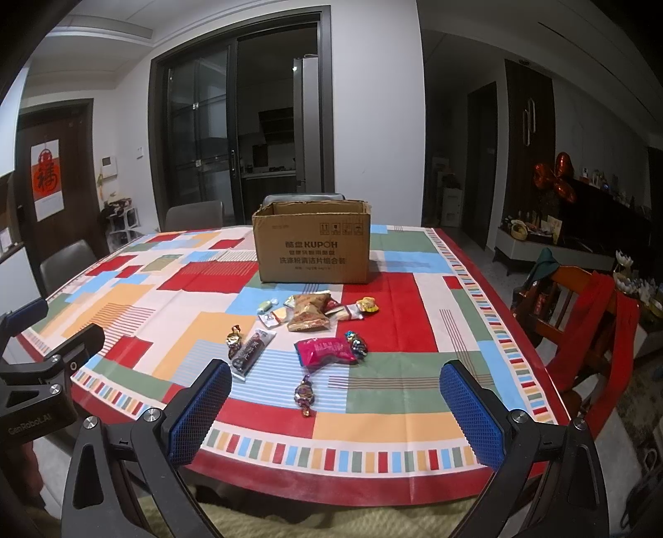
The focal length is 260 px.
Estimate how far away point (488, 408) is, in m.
0.07
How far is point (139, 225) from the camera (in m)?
1.85
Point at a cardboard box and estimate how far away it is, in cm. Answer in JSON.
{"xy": [305, 241], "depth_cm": 49.5}
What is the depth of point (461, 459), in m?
0.20
